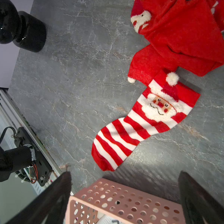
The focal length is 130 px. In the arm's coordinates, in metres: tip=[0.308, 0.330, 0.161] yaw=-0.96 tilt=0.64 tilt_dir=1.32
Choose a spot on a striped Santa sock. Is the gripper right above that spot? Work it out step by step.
Striped Santa sock: pixel (136, 124)
Spot straight below the gripper: (159, 138)
Offset right in the image ≈ -0.039 m
Offset up in the image ≈ 0.024 m
Image right, in the arm's axes = (cos(yaw), sin(yaw)) = (cos(-0.96), sin(-0.96)) = (0.574, -0.819)
Image up, in the arm's axes = (-sin(yaw), cos(yaw)) = (0.819, 0.574)
Move = offset right · image right + offset up · image up = -0.039 · (0.574, -0.819) + 0.024 · (0.819, 0.574) = (-0.003, 0.046) m
Target = tip + move = (0.308, 0.330) + (-0.003, 0.046) = (0.305, 0.376) m
Distance to move = √((-0.003)² + 0.046²) = 0.046 m
Lined up (within 0.02 m)? 0.046 ≥ 0.02, so no
